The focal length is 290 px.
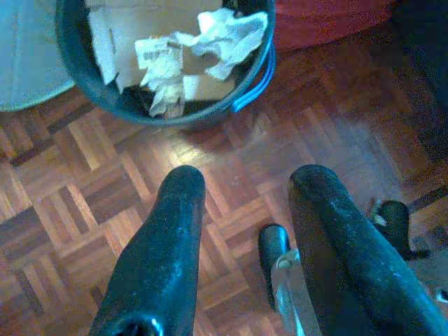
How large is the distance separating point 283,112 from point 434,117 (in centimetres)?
32.7

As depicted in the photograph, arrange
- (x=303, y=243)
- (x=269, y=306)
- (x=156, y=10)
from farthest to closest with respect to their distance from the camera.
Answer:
(x=269, y=306) > (x=156, y=10) > (x=303, y=243)

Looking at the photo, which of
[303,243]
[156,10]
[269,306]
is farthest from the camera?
[269,306]

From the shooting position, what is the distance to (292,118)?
2.086ft

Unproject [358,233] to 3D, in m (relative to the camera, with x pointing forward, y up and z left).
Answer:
(0.062, -0.014, -0.029)

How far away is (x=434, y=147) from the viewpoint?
61.3 centimetres

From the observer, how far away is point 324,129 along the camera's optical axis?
0.631 m

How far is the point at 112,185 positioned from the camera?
0.642m

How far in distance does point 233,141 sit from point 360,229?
1.913ft

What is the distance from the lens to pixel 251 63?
383 millimetres

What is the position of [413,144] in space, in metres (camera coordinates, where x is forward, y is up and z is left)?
(0.615, 0.053, -0.408)

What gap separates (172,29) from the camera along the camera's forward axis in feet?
1.275

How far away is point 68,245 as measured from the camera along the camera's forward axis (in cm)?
64.3

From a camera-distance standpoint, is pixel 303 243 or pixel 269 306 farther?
pixel 269 306

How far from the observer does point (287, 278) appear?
1.147 feet

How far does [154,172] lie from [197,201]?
57.4cm

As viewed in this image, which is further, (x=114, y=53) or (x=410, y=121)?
(x=410, y=121)

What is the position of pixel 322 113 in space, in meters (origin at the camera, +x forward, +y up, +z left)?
(0.630, 0.122, -0.212)

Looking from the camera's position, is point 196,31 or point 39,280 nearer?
point 196,31

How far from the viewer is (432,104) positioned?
61.2 cm

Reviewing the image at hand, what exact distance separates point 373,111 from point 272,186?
0.913 feet

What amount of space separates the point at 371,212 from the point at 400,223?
8.1 centimetres

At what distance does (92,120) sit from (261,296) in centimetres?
54.9
